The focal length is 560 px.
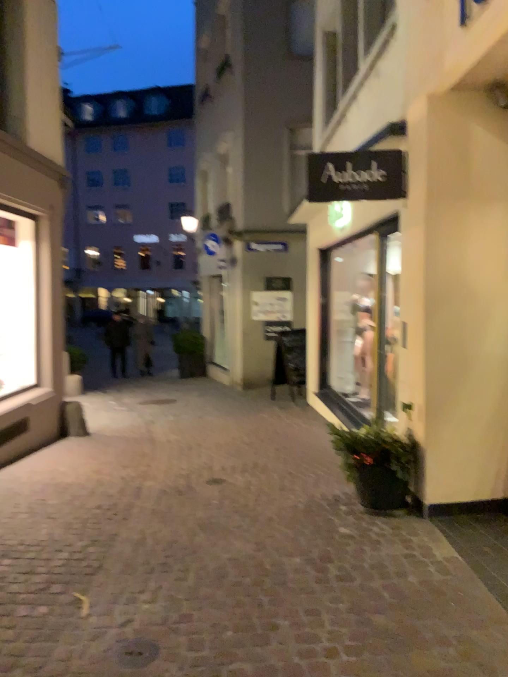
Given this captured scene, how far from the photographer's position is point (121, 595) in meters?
2.86

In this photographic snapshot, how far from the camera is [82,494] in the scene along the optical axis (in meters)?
4.49

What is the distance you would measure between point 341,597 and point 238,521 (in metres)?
1.25

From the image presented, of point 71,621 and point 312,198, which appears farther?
point 312,198

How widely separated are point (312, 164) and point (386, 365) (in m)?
1.76

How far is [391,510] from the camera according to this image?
3998mm

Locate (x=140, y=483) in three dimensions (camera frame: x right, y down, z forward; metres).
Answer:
(-0.96, 1.30, 4.78)

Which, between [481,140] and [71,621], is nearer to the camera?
[71,621]

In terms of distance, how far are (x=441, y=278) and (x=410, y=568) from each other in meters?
1.88

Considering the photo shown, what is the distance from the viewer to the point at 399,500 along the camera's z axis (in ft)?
13.2

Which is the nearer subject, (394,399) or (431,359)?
(431,359)

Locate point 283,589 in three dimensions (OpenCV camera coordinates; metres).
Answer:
(0.15, 1.31, 2.86)

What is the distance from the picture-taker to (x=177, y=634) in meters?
2.47

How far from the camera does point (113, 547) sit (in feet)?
11.4

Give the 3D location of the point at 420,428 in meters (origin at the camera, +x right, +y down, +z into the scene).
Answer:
(1.16, 0.67, 3.90)

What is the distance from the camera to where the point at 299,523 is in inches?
150

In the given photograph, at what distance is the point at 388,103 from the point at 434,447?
2.65m

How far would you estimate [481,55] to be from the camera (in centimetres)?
295

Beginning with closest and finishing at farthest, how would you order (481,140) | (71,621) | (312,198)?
(71,621)
(481,140)
(312,198)

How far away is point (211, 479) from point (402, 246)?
2.53 m

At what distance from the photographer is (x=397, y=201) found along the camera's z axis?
4.49 metres

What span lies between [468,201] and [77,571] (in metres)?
3.37

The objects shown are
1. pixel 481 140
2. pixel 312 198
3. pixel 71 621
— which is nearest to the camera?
pixel 71 621
